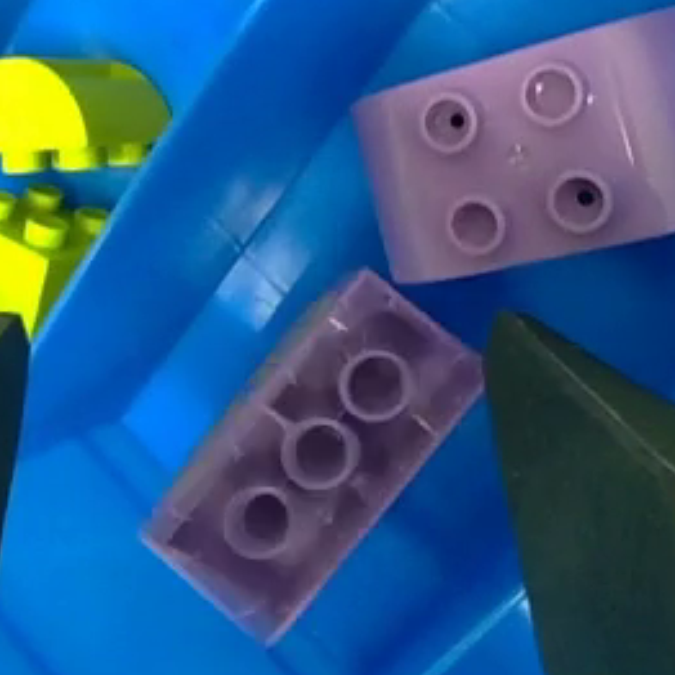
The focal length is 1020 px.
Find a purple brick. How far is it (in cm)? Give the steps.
Location: (367, 385)
Edge pixels: (201, 589), (424, 315)
Size in the image = sqrt((424 - 201)^2 + (589 - 315)^2) = 353 px
Physical size ≈ 6.0 cm
Distance from the camera = focal length * physical size / size in the image = 1020 * 6.0 / 353 = 17.3 cm
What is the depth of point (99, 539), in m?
0.21
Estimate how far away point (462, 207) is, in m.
0.15
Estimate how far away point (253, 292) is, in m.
0.22
